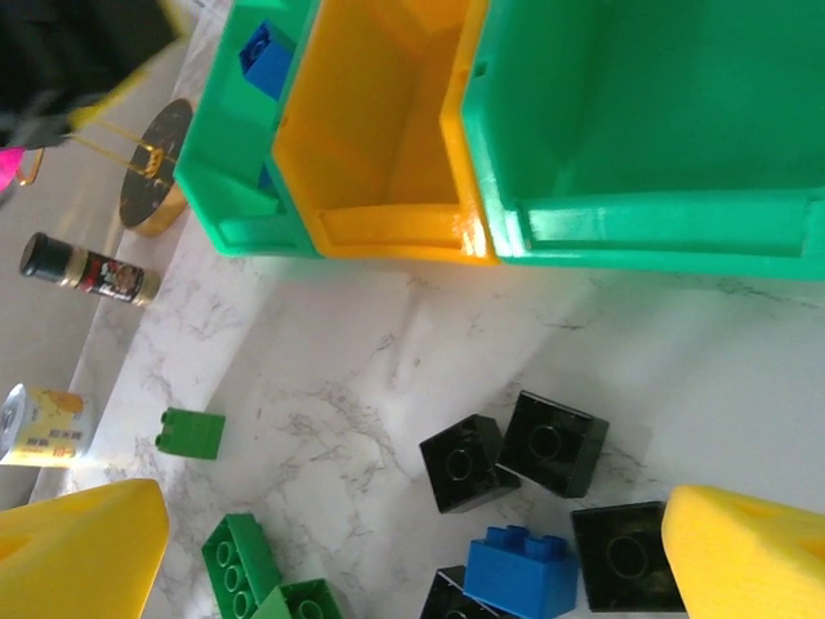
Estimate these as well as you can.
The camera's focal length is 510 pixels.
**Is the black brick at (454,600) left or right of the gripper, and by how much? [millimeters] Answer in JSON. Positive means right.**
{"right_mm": 15}

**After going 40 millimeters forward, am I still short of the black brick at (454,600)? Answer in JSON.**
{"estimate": true}

